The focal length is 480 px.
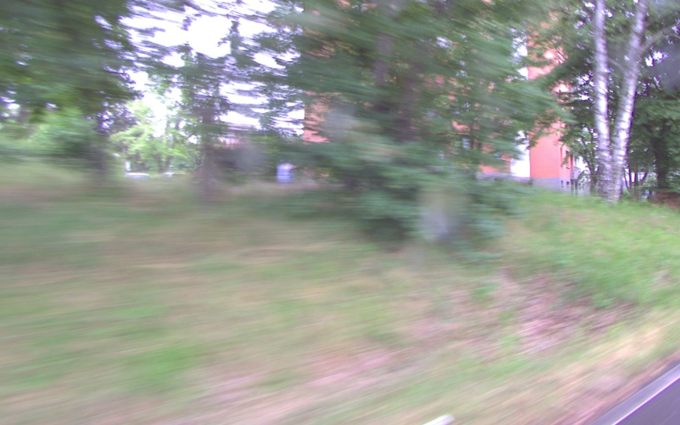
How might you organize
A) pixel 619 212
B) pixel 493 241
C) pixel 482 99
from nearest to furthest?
1. pixel 482 99
2. pixel 493 241
3. pixel 619 212

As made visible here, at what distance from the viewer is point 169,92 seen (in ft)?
150

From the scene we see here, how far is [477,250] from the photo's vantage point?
22.7ft

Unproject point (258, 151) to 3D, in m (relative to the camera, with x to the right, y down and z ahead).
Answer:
(-1.06, -0.77, 6.28)

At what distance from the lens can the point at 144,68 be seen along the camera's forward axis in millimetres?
4634

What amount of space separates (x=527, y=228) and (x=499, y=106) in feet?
9.39

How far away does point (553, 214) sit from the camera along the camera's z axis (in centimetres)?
926

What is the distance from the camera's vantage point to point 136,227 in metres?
5.51

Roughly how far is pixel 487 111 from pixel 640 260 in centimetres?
321

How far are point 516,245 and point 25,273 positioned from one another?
241 inches

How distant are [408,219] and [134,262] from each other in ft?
10.3

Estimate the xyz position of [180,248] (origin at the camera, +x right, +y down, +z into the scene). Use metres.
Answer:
(-1.68, 0.37, 5.24)

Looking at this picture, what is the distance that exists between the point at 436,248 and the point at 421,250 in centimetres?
24

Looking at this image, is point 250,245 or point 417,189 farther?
point 417,189

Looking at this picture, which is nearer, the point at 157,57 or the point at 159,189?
the point at 157,57

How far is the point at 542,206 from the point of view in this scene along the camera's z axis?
9952 mm

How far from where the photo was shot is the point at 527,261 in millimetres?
6790

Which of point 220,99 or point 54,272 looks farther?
point 220,99

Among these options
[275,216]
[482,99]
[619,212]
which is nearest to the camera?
[482,99]

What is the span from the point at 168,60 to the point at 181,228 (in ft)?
5.95

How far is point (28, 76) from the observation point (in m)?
7.83

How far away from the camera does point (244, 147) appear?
243 inches

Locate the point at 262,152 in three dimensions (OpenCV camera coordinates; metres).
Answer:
(-1.00, -0.75, 6.24)
